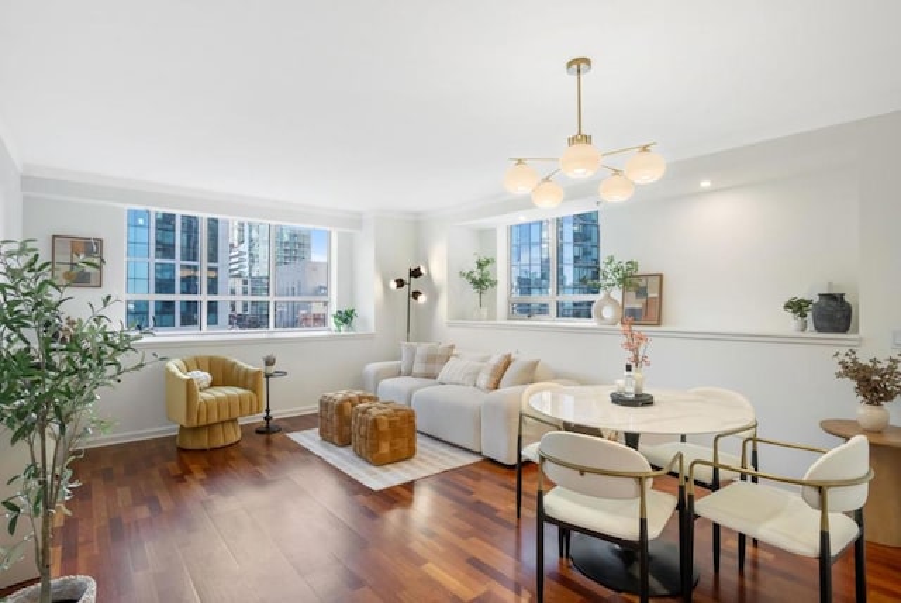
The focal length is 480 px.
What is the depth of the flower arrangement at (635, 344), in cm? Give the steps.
Endpoints: (631, 320), (633, 369)
Actual size ≈ 28.5 cm
Size in the image = sqrt((633 - 631)^2 + (369 - 320)^2) = 49 px
Distance = focal length * actual size / size in the image = 480 * 28.5 / 49 = 279.2 cm
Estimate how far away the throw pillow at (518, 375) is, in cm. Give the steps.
Endpoints: (498, 388), (538, 359)
Actual size ≈ 44.6 cm
Size in the image = sqrt((538 - 498)^2 + (388 - 359)^2) = 49 px
Distance = focal length * actual size / size in the image = 480 * 44.6 / 49 = 436.9 cm
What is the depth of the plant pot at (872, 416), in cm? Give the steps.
Endpoints: (856, 417), (889, 417)
Actual size ≈ 18.4 cm
Size in the image = 889 - 856 = 33 px
Distance = focal length * actual size / size in the image = 480 * 18.4 / 33 = 267.6 cm
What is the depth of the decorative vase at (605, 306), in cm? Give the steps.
Endpoints: (607, 291), (607, 325)
Actual size ≈ 31.6 cm
Size in the image = 325 - 291 = 34 px
Distance = focal length * actual size / size in the image = 480 * 31.6 / 34 = 446.1 cm
